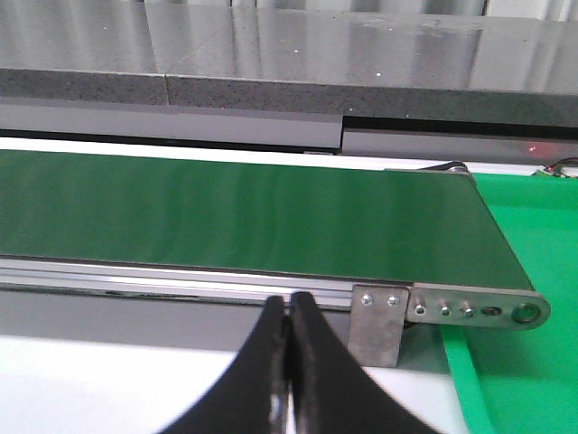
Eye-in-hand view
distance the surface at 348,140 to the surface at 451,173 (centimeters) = 21.1
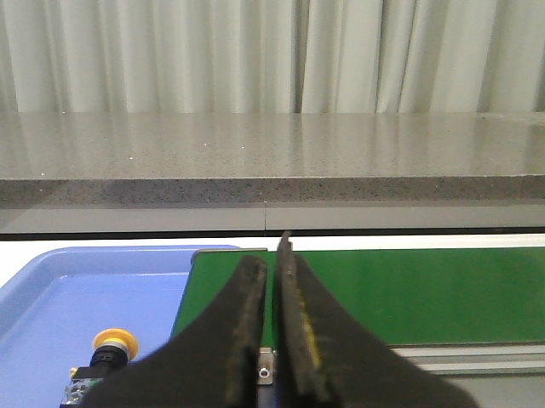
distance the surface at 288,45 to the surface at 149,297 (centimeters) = 82.7
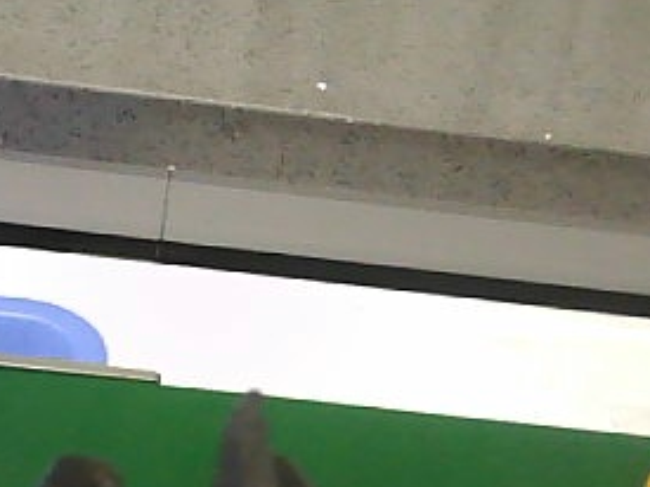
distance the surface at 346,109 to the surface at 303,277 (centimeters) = 9.6
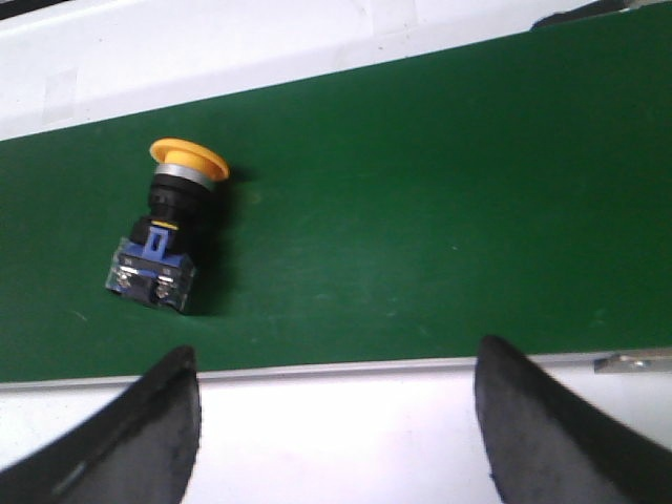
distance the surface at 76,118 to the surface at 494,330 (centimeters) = 35.9
